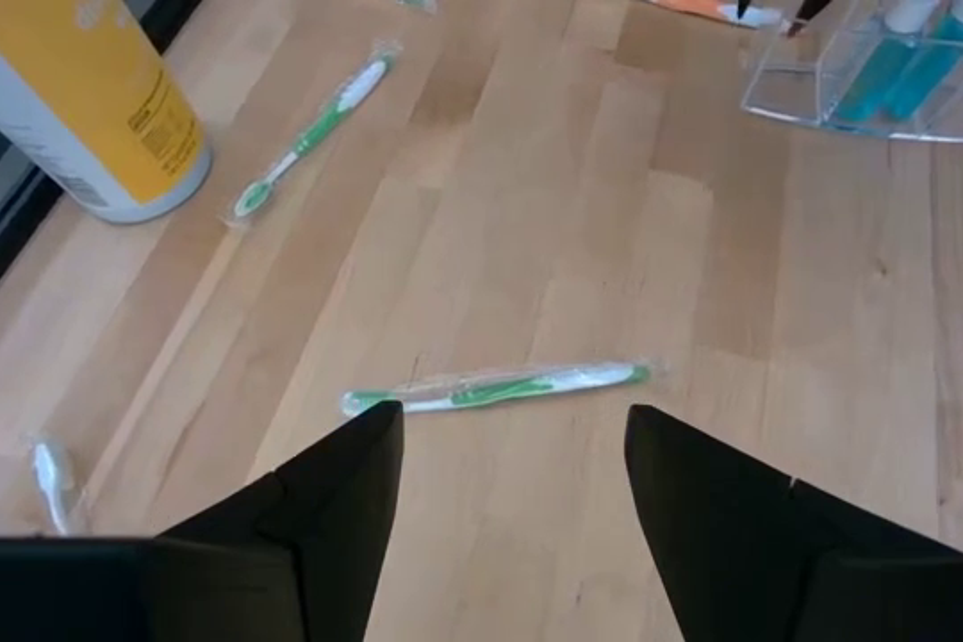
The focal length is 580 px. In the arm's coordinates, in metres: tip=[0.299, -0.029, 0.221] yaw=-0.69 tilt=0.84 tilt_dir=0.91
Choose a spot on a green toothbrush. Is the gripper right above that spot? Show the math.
Green toothbrush: at (359, 88)
Spot straight below the gripper: (492, 560)
Gap right in the image: about -0.099 m
Gap up in the image: about 0.353 m
Image right, in the arm's axes = (cos(yaw), sin(yaw)) = (cos(-0.69), sin(-0.69)) = (0.771, -0.637)
Image up, in the arm's axes = (-sin(yaw), cos(yaw)) = (0.637, 0.771)
Move = gap right * image right + gap up * image up = -0.099 * (0.771, -0.637) + 0.353 * (0.637, 0.771) = (0.149, 0.335) m
Target = tip + move = (0.299, -0.029) + (0.149, 0.335) = (0.448, 0.306) m
Distance to move = sqrt(0.149^2 + 0.335^2) = 0.367 m
Lined up (within 0.02 m)? 0.367 >= 0.02, so no
